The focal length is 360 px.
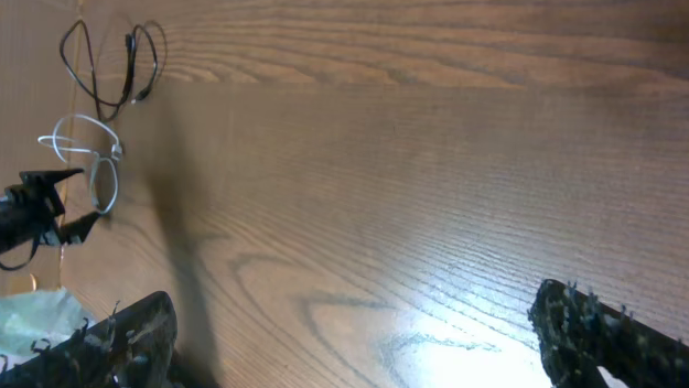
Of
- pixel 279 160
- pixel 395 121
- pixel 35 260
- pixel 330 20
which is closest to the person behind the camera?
pixel 395 121

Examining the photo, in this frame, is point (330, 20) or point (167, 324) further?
point (330, 20)

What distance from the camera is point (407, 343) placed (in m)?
0.287

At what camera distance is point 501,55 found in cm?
24.6

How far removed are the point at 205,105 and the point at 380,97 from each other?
261 millimetres

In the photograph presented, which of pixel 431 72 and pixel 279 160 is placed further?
pixel 279 160

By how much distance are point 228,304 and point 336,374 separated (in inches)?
6.52

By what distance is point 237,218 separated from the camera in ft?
1.365

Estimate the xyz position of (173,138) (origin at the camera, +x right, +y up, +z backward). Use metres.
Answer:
(-0.241, 0.079, -0.501)

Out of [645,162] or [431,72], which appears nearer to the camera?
[645,162]

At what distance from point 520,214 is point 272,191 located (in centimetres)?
24.1

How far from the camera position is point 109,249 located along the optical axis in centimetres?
62.9

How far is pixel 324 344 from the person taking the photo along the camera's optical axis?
33.8 centimetres

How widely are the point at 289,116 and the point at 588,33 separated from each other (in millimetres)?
256

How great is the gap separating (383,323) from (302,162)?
0.168 metres

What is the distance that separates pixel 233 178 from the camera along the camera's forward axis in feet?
1.381

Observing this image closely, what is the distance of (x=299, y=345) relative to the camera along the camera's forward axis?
35.8cm

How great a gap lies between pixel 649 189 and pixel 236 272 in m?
0.381

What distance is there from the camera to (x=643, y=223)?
20.1 cm

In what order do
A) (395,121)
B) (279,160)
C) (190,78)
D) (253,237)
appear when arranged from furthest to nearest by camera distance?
(190,78) > (253,237) > (279,160) > (395,121)

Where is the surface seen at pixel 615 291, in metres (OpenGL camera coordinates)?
(0.159, -0.057, -0.208)

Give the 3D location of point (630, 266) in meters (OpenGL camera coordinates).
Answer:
(0.165, -0.042, -0.205)

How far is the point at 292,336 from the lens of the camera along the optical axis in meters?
0.363
